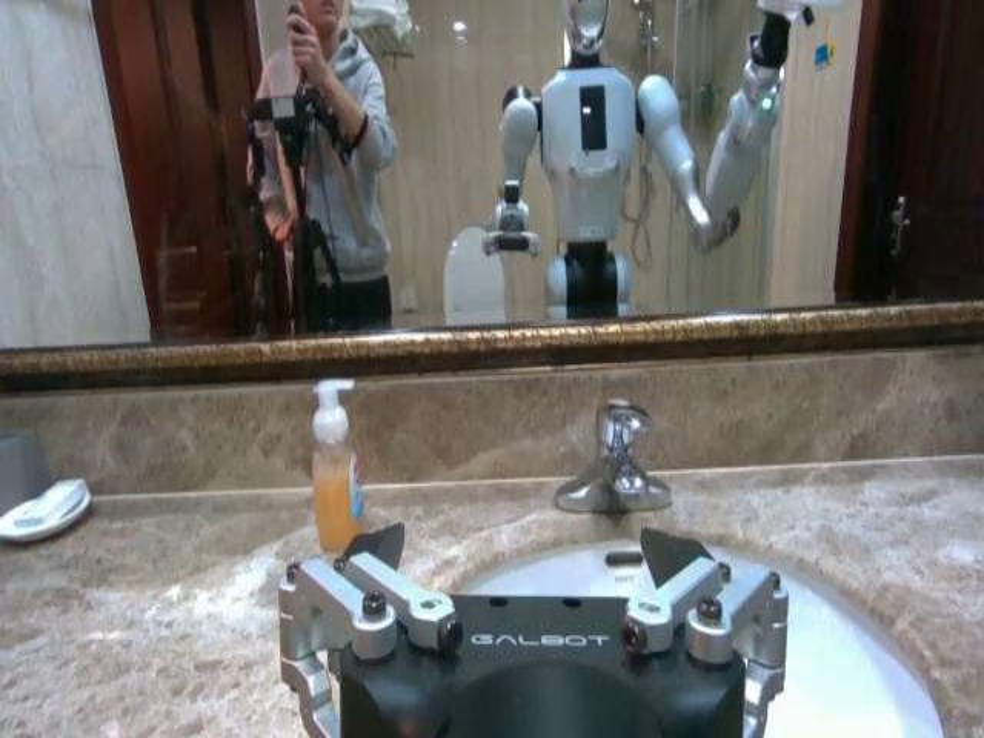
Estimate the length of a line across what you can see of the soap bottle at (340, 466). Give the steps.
Real size ~ 4.4 cm
Edges: (312, 466), (357, 466)
Size in the image = 357 - 312 = 45 px
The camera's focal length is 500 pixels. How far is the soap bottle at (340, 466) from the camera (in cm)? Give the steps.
Depth = focal length * real size / size in the image = 500 * 4.4 / 45 = 48.9 cm
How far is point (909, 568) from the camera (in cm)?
43.4
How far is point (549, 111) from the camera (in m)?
0.87
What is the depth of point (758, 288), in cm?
184.8
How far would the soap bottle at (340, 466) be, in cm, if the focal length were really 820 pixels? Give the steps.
Depth = focal length * real size / size in the image = 820 * 4.4 / 45 = 80.2 cm
